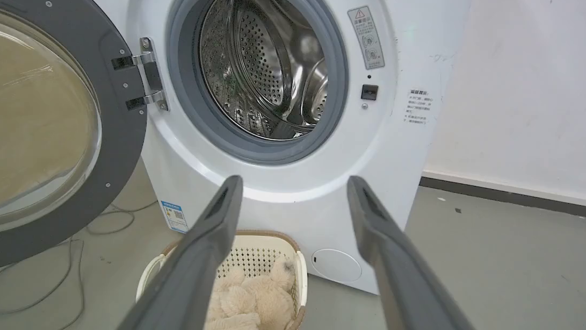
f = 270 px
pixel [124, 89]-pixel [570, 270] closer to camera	Pixel [124, 89].
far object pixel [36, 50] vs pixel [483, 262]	Pixel [483, 262].
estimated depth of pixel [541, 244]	74.9 centimetres.
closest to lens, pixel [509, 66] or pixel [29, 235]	Pixel [29, 235].
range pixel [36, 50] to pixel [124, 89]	13.4 centimetres.
